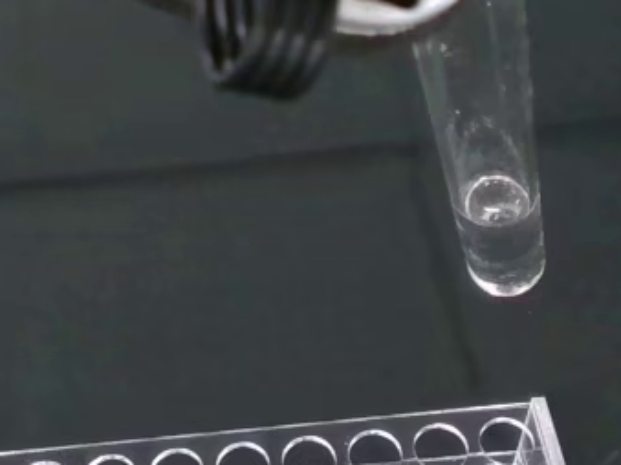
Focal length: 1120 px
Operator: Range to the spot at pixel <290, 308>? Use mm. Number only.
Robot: 532
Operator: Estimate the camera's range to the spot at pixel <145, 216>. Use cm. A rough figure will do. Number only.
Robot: 57
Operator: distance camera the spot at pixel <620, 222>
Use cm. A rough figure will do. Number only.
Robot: 57
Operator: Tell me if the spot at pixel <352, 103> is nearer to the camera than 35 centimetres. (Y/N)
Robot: N
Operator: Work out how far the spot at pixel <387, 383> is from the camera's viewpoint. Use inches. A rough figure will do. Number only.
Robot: 20
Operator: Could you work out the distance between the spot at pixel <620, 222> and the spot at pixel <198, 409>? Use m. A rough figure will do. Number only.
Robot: 0.23
